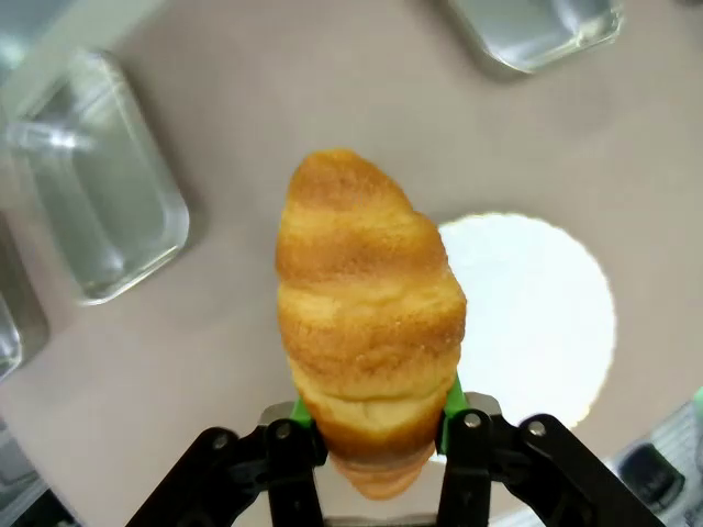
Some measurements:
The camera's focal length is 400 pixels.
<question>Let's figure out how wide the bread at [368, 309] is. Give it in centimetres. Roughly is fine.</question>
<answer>I'd estimate 5 centimetres.</answer>
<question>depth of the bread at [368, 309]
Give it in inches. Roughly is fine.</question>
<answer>Around 4 inches.</answer>
